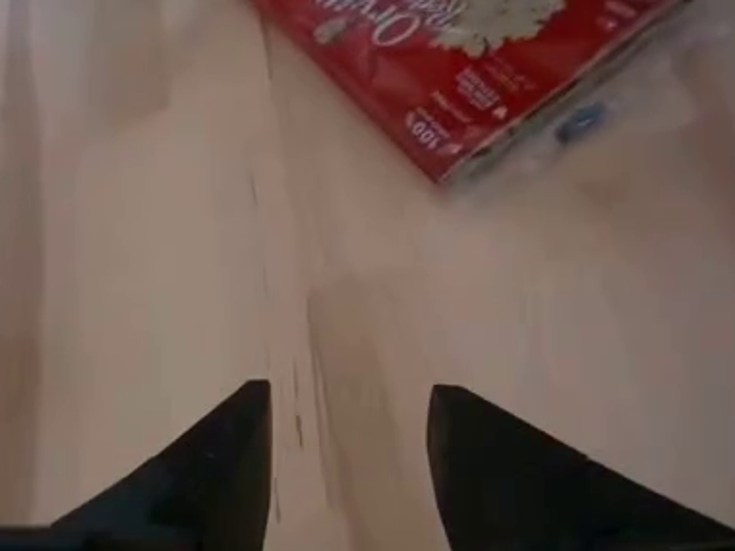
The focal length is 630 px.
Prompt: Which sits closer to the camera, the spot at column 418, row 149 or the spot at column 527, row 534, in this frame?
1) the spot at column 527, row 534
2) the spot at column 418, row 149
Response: 1)

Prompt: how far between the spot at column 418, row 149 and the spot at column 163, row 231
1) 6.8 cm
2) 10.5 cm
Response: 2)

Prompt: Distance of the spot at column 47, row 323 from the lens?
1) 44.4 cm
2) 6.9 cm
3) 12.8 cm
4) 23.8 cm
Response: 4)

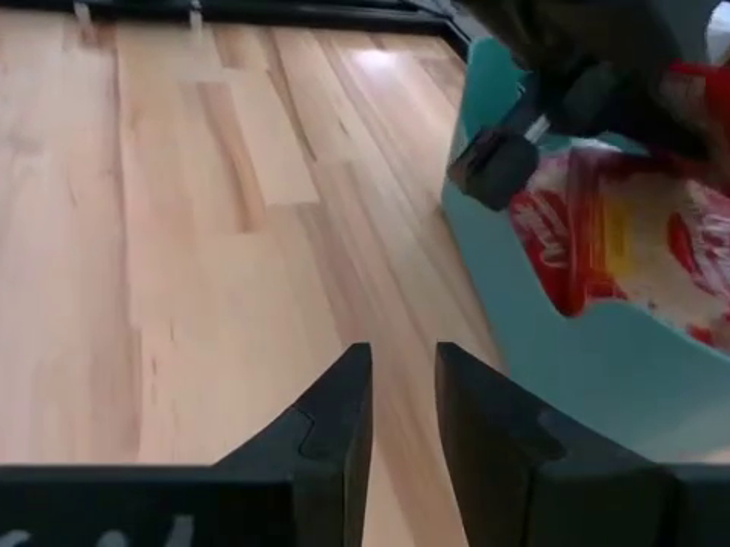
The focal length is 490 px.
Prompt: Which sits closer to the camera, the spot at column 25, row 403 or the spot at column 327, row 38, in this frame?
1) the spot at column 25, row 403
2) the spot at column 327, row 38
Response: 1)

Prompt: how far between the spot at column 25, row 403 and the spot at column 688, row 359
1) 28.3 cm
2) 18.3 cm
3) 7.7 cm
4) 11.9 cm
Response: 1)

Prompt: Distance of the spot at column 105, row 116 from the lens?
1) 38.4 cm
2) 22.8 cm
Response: 1)

